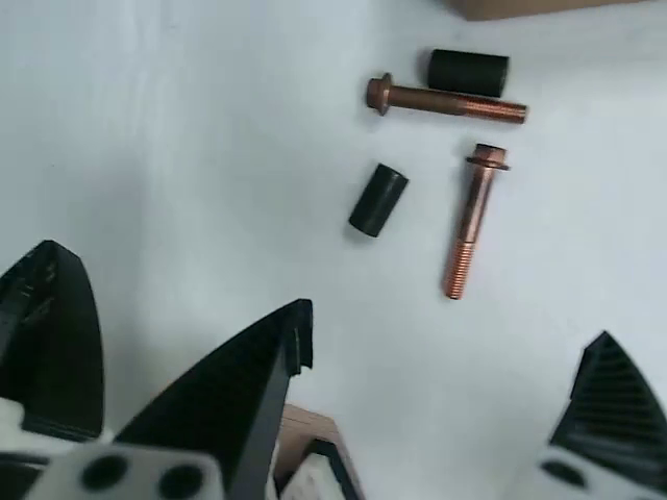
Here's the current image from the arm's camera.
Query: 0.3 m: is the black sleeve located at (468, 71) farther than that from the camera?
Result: no
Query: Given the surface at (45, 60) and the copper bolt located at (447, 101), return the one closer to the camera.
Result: the copper bolt located at (447, 101)
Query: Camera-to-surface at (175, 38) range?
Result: ~0.280 m
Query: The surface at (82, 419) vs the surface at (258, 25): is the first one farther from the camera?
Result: no
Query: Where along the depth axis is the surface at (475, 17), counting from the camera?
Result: ~0.217 m
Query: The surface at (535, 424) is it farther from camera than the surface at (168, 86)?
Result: no
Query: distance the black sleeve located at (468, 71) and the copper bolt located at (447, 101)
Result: ~0.016 m
